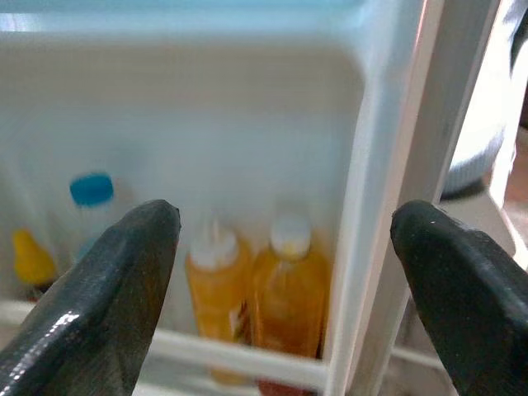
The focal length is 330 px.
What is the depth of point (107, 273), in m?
0.061
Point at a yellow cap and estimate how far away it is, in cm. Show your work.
Pixel: (35, 270)
Edge pixels: (16, 230), (43, 284)
Size in pixels = √((43 − 16)² + (284 − 230)²) = 60 px
True size ≈ 5.7 cm
Depth = focal length × true size ÷ size in pixels = 330 × 5.7 ÷ 60 = 31.4 cm
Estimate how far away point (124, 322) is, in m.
0.063
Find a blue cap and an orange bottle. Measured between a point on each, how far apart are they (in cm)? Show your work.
Blue cap: at (92, 189), depth ≈ 25.0 cm
Orange bottle: at (290, 285), depth ≈ 24.0 cm
Gap in the image plane ≈ 16.3 cm
Depth gap = 25.0 − 24.0 = 1.0 cm
Straight-line distance = √(gap in the image plane² + depth gap²) = √(16.3² + 1.0²) = 16.3 cm
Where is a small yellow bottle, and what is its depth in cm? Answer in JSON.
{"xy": [219, 257], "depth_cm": 25.7}
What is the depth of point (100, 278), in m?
0.060
